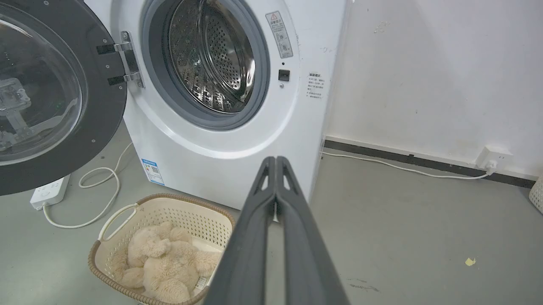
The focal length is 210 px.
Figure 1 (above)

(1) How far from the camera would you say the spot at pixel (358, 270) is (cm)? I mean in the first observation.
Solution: 56.9
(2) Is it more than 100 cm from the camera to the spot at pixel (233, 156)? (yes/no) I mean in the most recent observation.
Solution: No.
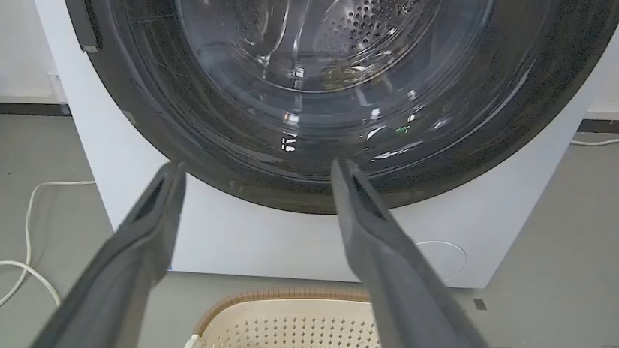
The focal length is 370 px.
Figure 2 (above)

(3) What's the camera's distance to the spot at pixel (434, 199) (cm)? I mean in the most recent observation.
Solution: 50.7
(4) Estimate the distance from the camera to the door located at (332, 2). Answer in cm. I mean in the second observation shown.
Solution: 38.8
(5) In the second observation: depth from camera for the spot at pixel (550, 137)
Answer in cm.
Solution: 44.7
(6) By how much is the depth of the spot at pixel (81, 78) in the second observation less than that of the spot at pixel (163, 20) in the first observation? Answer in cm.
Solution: 9.7
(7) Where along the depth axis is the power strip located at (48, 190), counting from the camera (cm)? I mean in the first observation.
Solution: 73.3
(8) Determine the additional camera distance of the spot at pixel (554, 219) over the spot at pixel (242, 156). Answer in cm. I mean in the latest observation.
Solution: 39.2
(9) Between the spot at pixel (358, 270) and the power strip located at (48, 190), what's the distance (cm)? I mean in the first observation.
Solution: 109.4
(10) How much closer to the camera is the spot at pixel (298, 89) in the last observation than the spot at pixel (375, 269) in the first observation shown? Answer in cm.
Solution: 12.6
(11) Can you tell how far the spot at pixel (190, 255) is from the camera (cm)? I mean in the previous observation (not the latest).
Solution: 49.4
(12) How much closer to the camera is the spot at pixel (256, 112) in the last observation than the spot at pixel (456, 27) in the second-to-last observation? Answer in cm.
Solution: 21.5
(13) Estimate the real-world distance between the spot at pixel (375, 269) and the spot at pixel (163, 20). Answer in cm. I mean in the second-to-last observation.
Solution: 84.5
